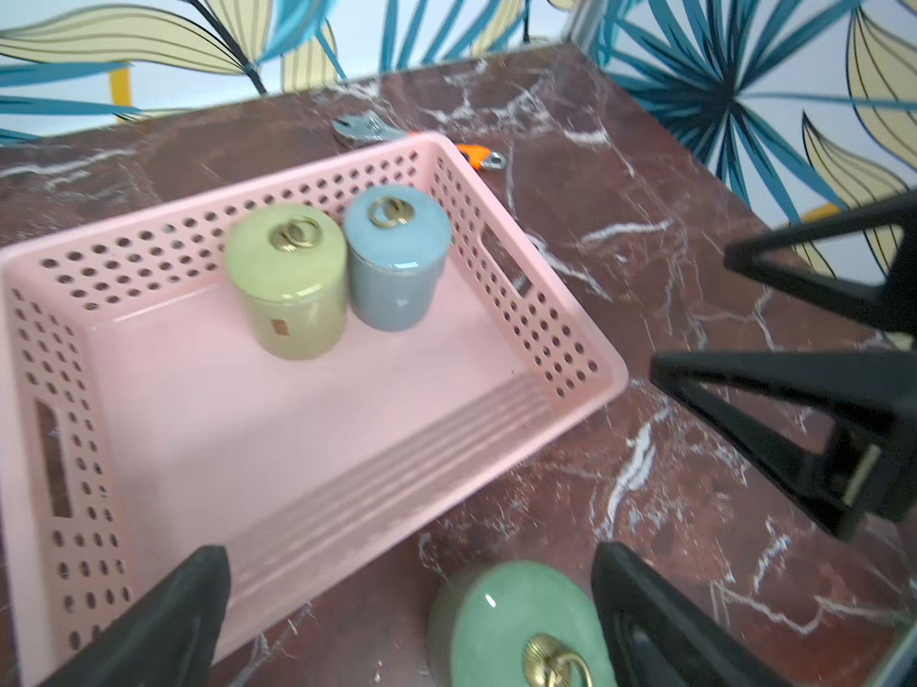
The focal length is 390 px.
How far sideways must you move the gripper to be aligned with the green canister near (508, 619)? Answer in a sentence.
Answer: The TCP must translate sideways to align with the green canister near (508, 619), by 4.6cm to the right.
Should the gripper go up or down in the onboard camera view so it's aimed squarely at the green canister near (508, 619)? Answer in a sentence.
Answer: From the wrist cam's viewpoint, getting the tool on the green canister near (508, 619) means going down.
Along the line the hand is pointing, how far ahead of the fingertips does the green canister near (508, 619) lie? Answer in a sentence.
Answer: Depth-wise, along the approach, the green canister near (508, 619) lies in front of the fingers by 4.4cm.
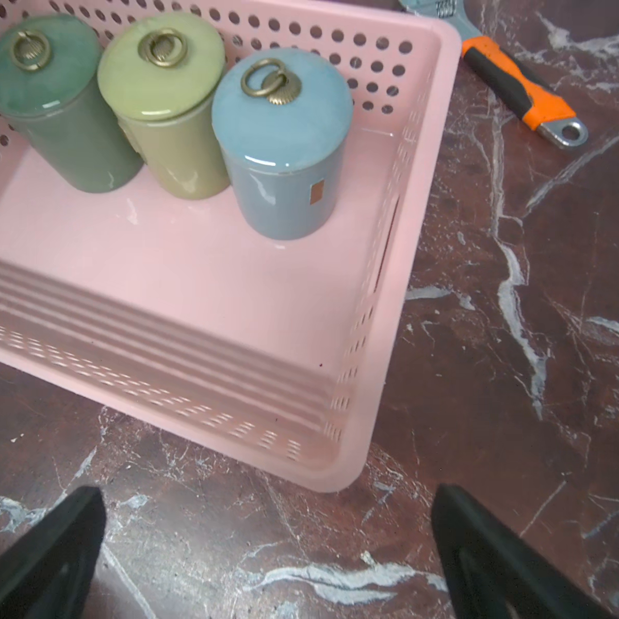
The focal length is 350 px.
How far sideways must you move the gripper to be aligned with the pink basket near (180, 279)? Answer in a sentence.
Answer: The TCP must translate sideways to align with the pink basket near (180, 279), by 6.7cm to the left.
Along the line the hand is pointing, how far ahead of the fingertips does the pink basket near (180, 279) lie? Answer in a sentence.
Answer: Depth-wise, along the approach, the pink basket near (180, 279) lies in front of the fingers by 18.6cm.
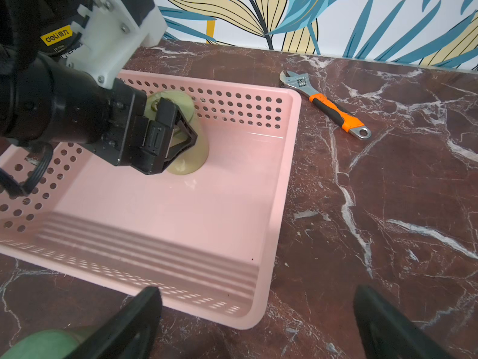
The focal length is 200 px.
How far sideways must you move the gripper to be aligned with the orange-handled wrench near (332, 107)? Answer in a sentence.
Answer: The TCP must translate sideways to align with the orange-handled wrench near (332, 107), by 12.8cm to the right.
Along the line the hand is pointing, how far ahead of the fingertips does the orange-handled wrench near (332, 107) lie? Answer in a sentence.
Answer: Depth-wise, along the approach, the orange-handled wrench near (332, 107) lies in front of the fingers by 30.3cm.
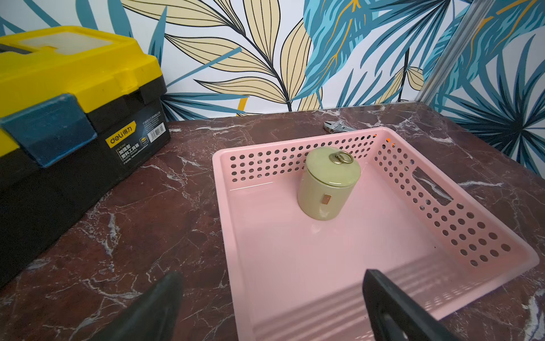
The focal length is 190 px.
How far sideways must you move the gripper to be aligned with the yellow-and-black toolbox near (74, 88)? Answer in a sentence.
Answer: The TCP must translate sideways to align with the yellow-and-black toolbox near (74, 88), by 23.7cm to the left.
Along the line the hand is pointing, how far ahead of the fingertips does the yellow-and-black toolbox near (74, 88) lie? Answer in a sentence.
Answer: Depth-wise, along the approach, the yellow-and-black toolbox near (74, 88) lies in front of the fingers by 18.3cm.
